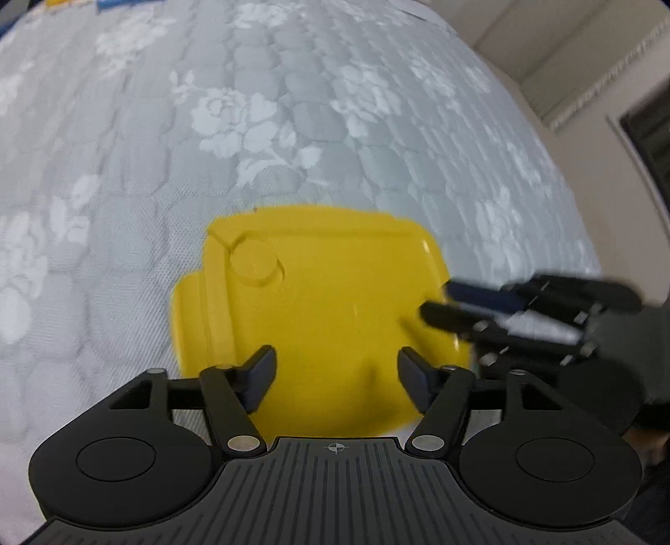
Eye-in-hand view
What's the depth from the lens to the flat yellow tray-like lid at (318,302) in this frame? ~199 mm.
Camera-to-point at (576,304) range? ~143 mm.
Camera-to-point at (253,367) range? ~114 mm.
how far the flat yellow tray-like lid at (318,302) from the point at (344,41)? ~571 mm.
